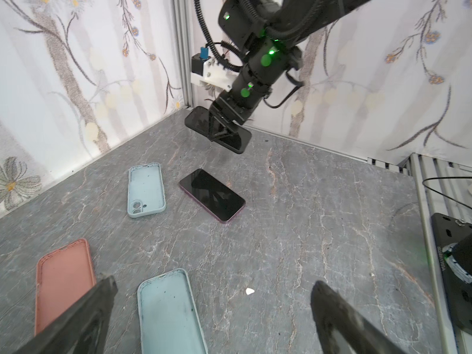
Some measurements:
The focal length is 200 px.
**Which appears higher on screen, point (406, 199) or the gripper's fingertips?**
Point (406, 199)

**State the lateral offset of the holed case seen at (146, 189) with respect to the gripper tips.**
14.4 cm to the left

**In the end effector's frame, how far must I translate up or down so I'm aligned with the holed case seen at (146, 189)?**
14.0 cm down

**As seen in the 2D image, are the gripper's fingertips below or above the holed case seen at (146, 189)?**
Below

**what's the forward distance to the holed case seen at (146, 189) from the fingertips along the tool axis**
Roughly 32.3 cm

